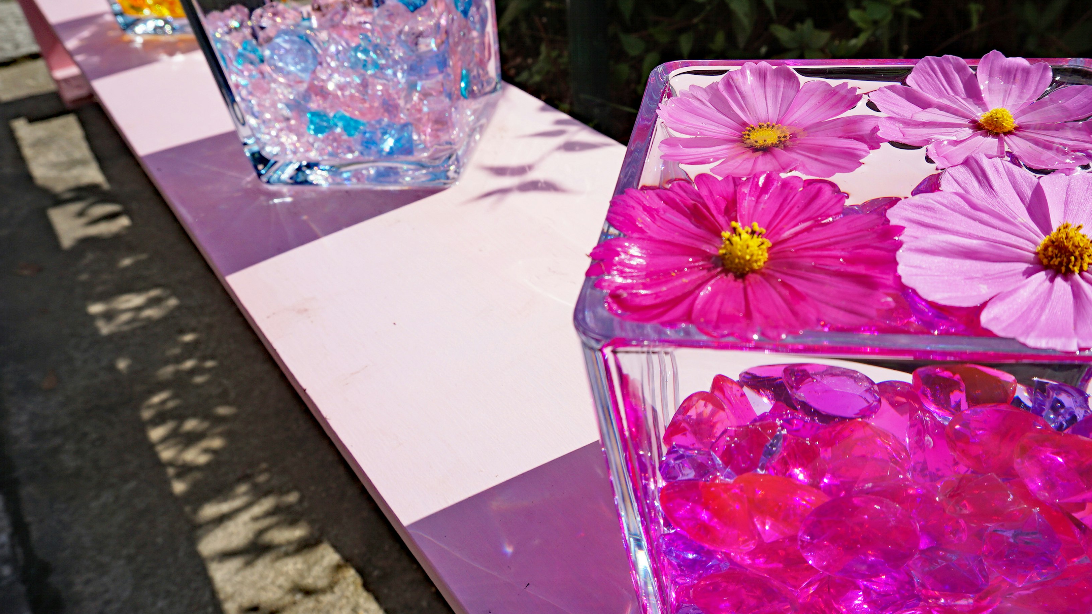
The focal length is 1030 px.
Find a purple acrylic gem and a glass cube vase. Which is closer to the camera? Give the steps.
Purple acrylic gem: pixel (831, 390), depth ≈ 20.7 cm
Glass cube vase: pixel (354, 34), depth ≈ 40.7 cm
Compare the depths: 20.7 < 40.7
Answer: purple acrylic gem
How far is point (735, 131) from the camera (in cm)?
25.4
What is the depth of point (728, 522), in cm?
22.1
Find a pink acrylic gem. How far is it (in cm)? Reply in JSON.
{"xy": [858, 536], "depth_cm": 21.4}
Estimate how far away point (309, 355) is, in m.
0.375
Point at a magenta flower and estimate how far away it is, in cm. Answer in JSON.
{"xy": [1082, 261], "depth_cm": 20.2}
